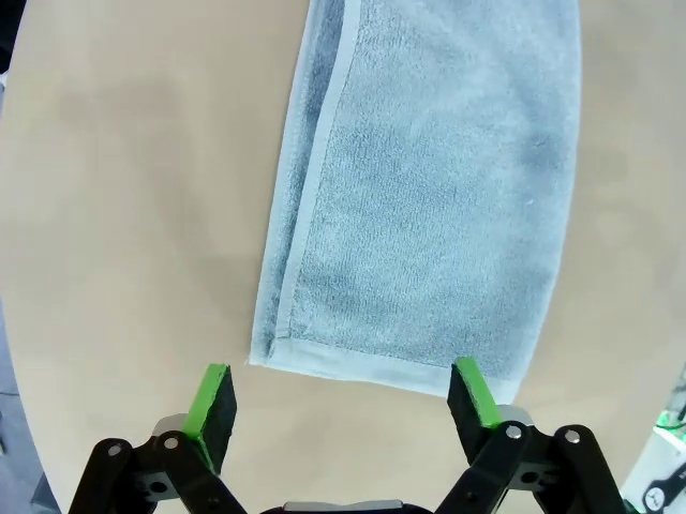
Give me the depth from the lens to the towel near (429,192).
About 21.0 cm from the camera.
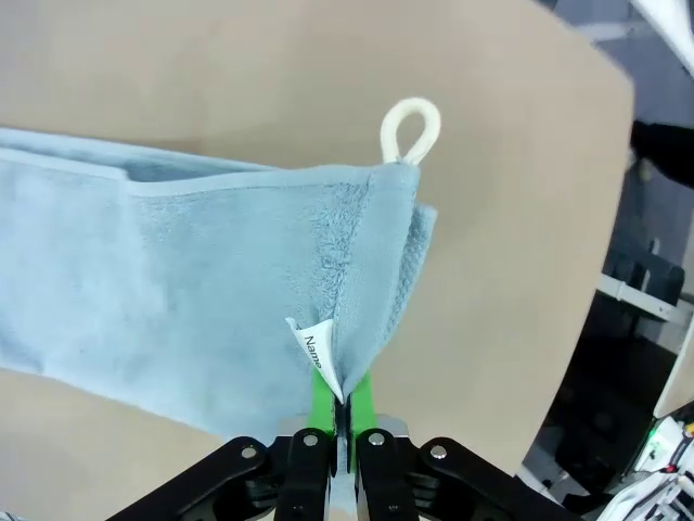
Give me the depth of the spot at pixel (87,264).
About 21.5 cm from the camera.
